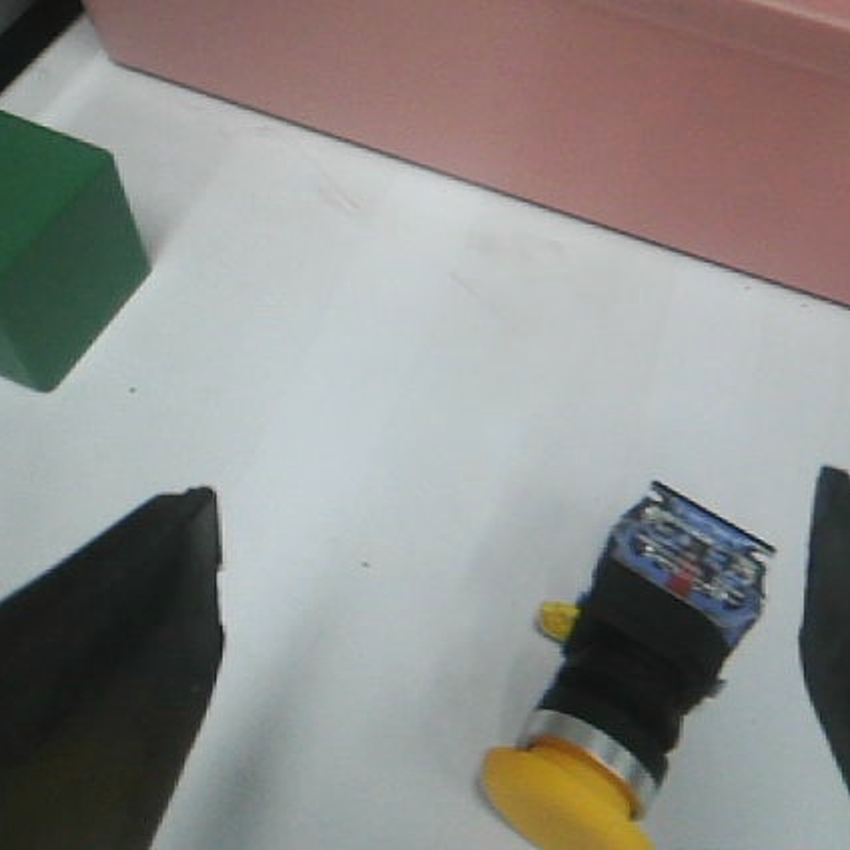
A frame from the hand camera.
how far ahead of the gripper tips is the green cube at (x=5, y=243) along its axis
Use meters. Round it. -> 0.12 m or so.
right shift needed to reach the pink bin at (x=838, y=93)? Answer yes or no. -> yes
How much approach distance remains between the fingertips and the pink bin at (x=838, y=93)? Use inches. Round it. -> About 6 in along the axis.
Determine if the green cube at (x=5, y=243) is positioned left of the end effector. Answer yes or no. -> yes
